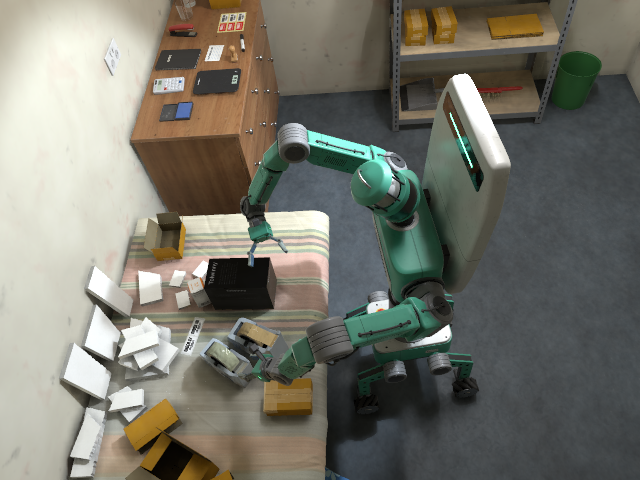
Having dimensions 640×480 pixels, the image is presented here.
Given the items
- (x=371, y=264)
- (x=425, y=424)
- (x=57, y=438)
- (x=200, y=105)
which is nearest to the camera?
(x=57, y=438)

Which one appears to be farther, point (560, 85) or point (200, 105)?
point (560, 85)

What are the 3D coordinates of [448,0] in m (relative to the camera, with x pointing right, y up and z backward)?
(0.740, 1.380, -3.170)

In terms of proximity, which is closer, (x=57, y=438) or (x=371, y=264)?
(x=57, y=438)

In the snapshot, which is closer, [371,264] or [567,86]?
[371,264]

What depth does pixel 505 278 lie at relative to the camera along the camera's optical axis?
2779 millimetres

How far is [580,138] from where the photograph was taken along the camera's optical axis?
327.2cm

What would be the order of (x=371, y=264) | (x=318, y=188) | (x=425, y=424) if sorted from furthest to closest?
(x=318, y=188), (x=371, y=264), (x=425, y=424)

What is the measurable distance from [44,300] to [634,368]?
95.41 inches

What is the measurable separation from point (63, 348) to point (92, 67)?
109.4cm

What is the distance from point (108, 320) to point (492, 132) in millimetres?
1580

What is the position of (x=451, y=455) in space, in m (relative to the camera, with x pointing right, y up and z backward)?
(0.554, -0.908, -2.318)

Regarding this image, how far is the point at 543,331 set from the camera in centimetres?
259.6

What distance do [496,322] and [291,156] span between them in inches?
57.10

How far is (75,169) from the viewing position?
6.634 ft

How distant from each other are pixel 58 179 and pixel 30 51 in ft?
1.381

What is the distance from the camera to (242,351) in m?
2.088

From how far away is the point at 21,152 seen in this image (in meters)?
1.711

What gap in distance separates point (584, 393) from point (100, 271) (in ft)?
6.888

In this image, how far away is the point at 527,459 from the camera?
89.74 inches

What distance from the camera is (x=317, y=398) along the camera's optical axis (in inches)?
77.63

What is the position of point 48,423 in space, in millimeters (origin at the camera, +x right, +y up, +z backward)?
(-886, -599, -1795)

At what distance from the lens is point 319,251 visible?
233.2 cm
